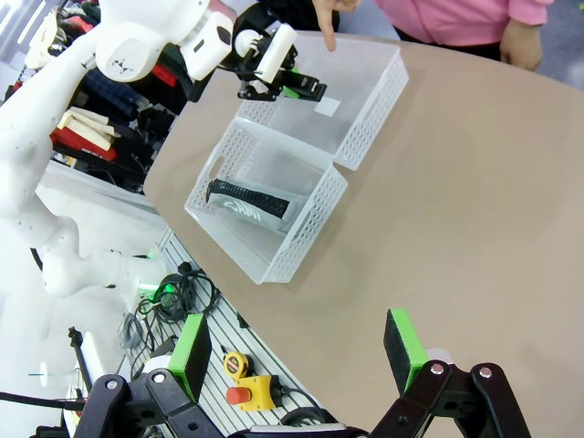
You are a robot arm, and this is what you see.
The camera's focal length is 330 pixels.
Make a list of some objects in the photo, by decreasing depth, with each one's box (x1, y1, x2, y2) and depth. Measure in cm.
1. white plastic basket: [185, 120, 348, 284]; 69.0 cm
2. yellow tape measure: [224, 352, 250, 380]; 68.6 cm
3. white paper label: [314, 97, 341, 117]; 60.1 cm
4. white plastic basket: [237, 35, 408, 170]; 56.2 cm

